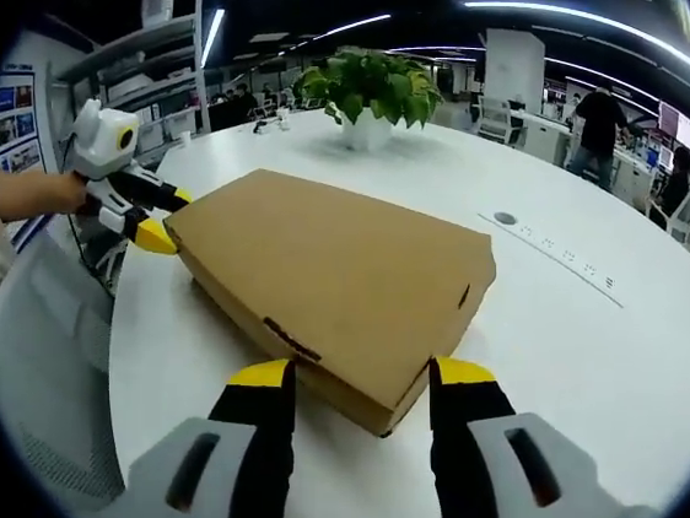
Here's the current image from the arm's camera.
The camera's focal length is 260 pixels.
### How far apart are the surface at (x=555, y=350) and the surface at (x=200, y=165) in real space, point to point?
0.99 m.

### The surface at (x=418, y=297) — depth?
0.14 m.

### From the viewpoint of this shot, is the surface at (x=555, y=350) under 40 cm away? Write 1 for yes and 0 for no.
1

